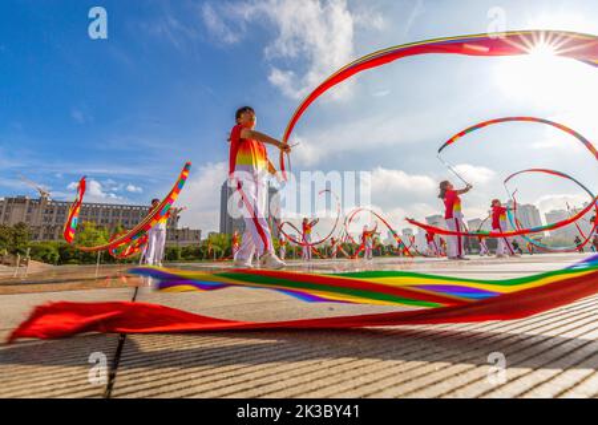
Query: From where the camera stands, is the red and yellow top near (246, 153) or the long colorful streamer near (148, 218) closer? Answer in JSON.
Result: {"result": "red and yellow top"}
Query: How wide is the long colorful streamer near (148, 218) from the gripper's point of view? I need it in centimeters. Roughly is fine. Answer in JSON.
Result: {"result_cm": 18}
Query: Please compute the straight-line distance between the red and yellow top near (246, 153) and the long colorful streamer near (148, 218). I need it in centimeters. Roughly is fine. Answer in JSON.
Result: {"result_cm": 262}
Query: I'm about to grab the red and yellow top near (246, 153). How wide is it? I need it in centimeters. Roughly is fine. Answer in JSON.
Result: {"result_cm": 47}
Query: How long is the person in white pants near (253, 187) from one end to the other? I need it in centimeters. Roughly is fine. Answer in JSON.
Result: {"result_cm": 150}
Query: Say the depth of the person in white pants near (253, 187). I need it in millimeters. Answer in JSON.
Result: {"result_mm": 3221}
